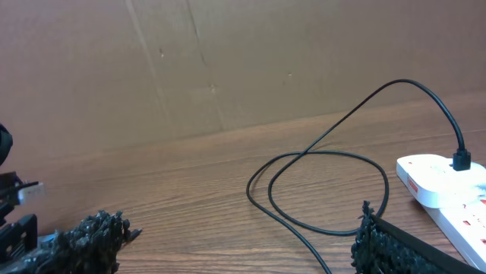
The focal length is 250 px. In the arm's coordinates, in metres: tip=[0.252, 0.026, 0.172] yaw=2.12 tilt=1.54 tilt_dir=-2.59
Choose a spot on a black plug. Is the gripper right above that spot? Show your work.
Black plug: at (461, 159)
Spot straight below the gripper: below the image
Offset right in the image ≈ 0.210 m
Offset up in the image ≈ 0.149 m
Image right, in the arm's axes = (cos(yaw), sin(yaw)) = (cos(2.12), sin(2.12)) = (-0.522, 0.853)
Image up, in the arm's axes = (-sin(yaw), cos(yaw)) = (-0.853, -0.522)
Move = offset right * image right + offset up * image up = 0.210 * (-0.522, 0.853) + 0.149 * (-0.853, -0.522) = (-0.237, 0.101) m
Target = tip + move = (0.252, 0.026) + (-0.237, 0.101) = (0.015, 0.127) m
Length of the move = sqrt((-0.237)^2 + 0.101^2) = 0.258 m
Lined up (within 0.02 m)? 0.258 >= 0.02, so no
